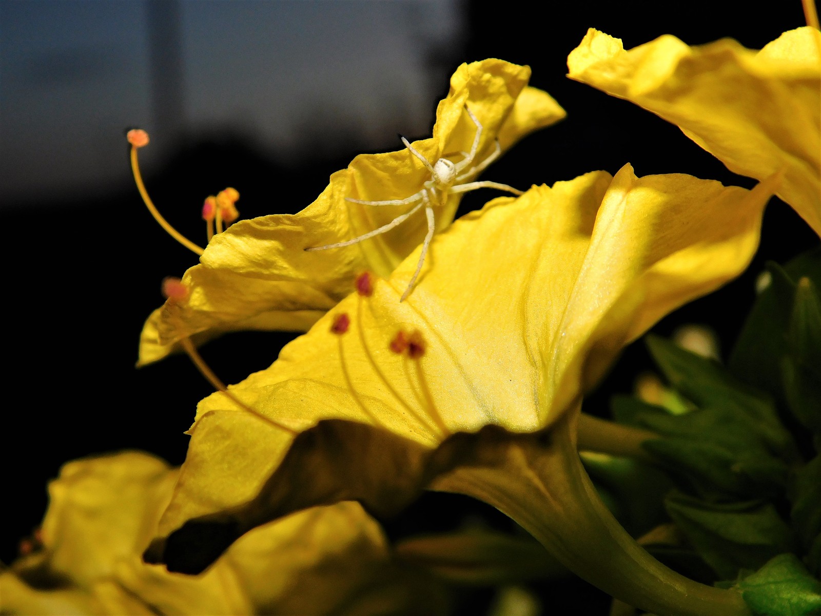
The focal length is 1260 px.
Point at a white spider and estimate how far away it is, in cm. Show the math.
Position in the image: (433, 193)
Edges: (306, 249), (497, 140)
Size in pixels = √((497 - 306)² + (249 - 140)²) = 220 px
Actual size ≈ 1.0 cm
Distance = focal length · actual size / size in pixels = 1260 · 1.0 / 220 = 5.7 cm
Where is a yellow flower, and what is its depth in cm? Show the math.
Position in the image: (319, 279)
Edges: (142, 361), (533, 89)
Size in pixels = √((533 - 142)² + (361 - 89)²) = 476 px
Actual size ≈ 2.2 cm
Distance = focal length · actual size / size in pixels = 1260 · 2.2 / 476 = 5.8 cm
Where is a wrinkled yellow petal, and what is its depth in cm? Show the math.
Position in the image: (480, 343)
Edges: (160, 525), (776, 180)
Size in pixels = √((776 - 160)² + (525 - 180)²) = 706 px
Actual size ≈ 3.0 cm
Distance = focal length · actual size / size in pixels = 1260 · 3.0 / 706 = 5.4 cm
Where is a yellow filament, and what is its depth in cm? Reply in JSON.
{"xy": [379, 369], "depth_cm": 5.6}
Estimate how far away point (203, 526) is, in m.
0.052
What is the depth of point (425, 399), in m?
0.055
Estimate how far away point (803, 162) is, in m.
0.052
